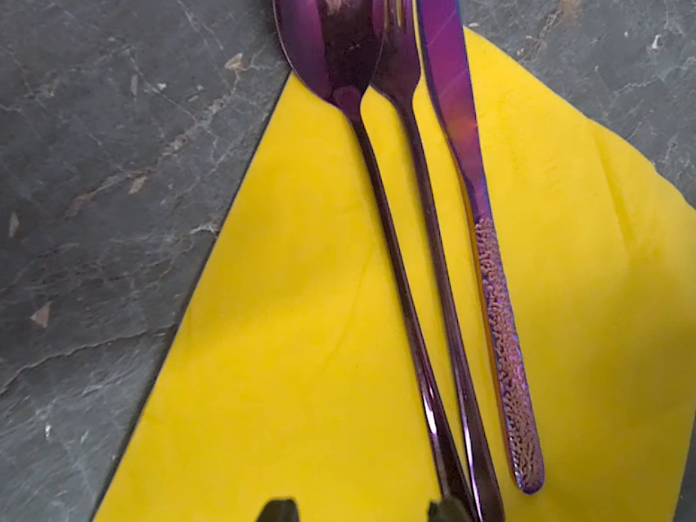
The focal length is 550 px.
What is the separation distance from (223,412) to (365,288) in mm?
60

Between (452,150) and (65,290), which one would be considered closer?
(65,290)

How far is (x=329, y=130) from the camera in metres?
0.19

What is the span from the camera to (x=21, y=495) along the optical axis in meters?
0.15

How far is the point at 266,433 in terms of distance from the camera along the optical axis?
0.590 feet

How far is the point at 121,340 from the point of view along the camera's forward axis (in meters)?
0.16

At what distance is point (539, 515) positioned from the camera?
0.742 ft

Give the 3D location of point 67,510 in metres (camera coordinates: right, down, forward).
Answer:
(-0.078, 0.064, 0.160)

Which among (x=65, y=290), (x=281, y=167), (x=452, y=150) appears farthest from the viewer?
(x=452, y=150)

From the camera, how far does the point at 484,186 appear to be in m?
0.21

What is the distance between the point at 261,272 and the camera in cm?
17.8

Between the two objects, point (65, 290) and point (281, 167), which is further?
point (281, 167)

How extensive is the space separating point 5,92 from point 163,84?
0.136 ft

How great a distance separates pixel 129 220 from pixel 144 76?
0.04m

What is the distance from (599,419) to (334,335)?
5.12 inches

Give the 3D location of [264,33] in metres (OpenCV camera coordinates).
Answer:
(-0.027, -0.070, 0.177)

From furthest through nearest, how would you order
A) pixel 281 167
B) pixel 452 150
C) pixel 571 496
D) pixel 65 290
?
pixel 571 496 → pixel 452 150 → pixel 281 167 → pixel 65 290

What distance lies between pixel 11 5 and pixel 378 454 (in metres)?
0.17

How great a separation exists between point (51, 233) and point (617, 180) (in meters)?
0.22

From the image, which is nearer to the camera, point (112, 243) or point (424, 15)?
point (112, 243)

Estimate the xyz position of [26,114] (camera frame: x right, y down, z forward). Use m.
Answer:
(-0.089, -0.038, 0.152)

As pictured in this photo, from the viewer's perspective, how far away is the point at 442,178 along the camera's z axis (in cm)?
20.4

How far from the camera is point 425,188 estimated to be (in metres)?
0.20
